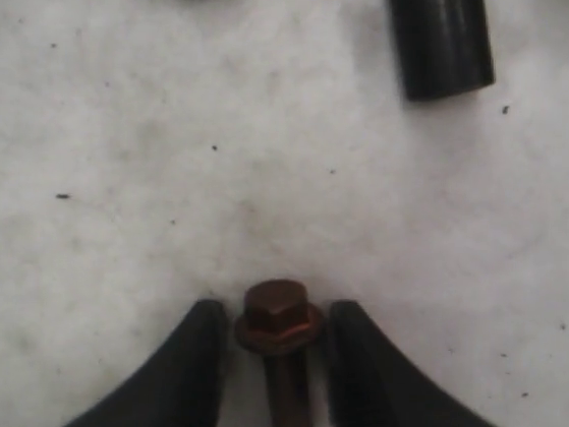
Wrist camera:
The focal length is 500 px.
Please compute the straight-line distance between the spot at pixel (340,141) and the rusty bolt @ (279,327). 0.043 metres
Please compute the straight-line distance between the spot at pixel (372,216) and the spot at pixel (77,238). 0.068 metres
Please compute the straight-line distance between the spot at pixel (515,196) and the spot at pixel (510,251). 0.013 metres
